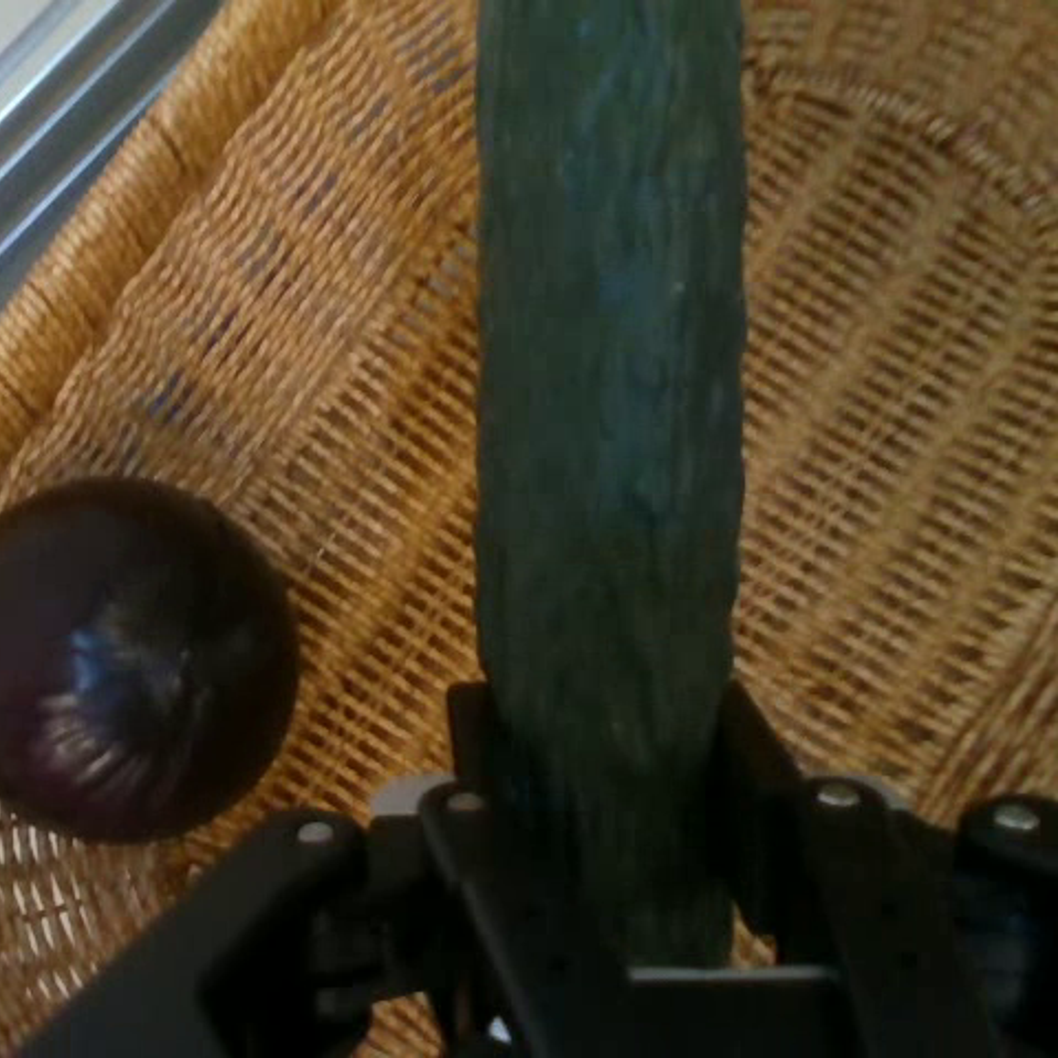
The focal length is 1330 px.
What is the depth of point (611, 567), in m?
0.149
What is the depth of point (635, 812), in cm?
15.5
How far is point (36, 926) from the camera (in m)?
0.305
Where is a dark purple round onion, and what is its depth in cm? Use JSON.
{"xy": [115, 657], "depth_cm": 26.3}
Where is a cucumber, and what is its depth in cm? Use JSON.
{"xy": [611, 441], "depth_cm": 14.5}
